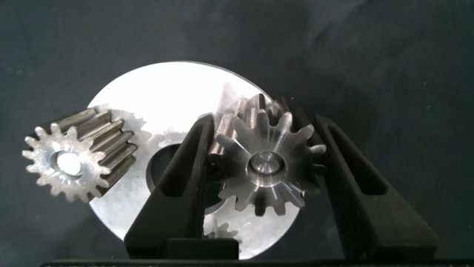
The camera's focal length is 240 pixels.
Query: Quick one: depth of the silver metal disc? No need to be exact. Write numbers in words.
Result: thirteen centimetres
